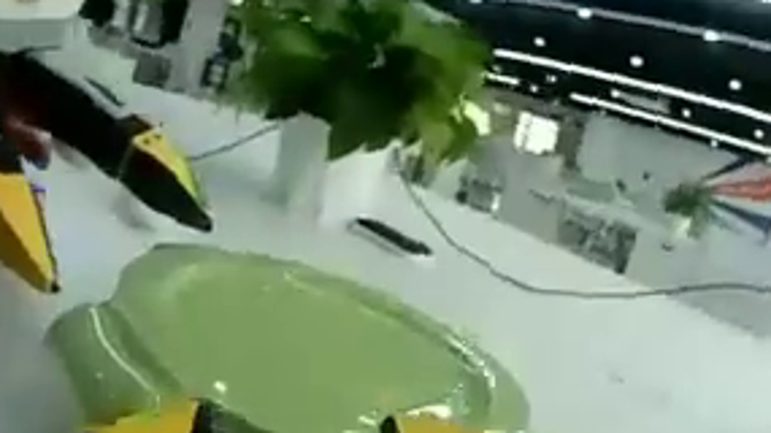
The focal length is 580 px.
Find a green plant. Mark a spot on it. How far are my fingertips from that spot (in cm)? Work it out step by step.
Where the fingertips would meet: pixel (370, 377), depth ~ 12.8 cm
Green plant: pixel (382, 66), depth ~ 66.3 cm
Ahead = object depth - fingertip depth = 66.3 - 12.8 = 53.5 cm
Right of the fingertips ~ 5.8 cm
Down from the fingertips ~ -14.5 cm
Total distance = sqrt(ahead**2 + right**2 + down**2) = sqrt(53.5**2 + 5.8**2 + (-14.5)**2) = 55.7 cm
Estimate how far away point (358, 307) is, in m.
0.253
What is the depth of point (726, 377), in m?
0.533
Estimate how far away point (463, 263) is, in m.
0.764
